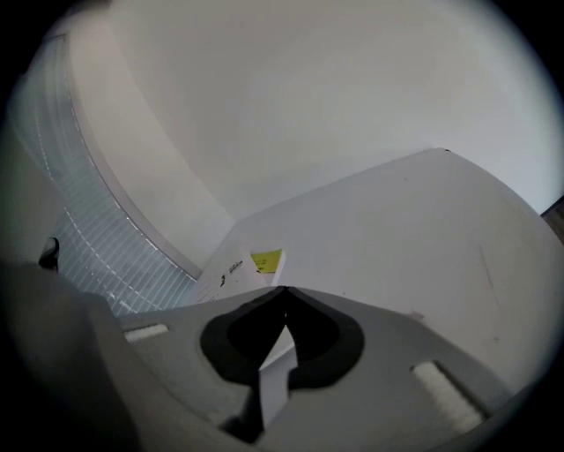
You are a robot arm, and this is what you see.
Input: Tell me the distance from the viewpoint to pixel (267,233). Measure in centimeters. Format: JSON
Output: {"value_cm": 39.2}
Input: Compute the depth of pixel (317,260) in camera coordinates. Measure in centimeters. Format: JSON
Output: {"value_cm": 23.7}
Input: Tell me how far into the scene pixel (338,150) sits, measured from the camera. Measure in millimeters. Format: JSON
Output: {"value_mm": 320}
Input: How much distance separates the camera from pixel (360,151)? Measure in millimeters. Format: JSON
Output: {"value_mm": 305}
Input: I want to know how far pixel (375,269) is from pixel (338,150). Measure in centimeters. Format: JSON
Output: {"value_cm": 30.8}
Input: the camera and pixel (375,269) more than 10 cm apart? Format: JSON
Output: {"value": true}
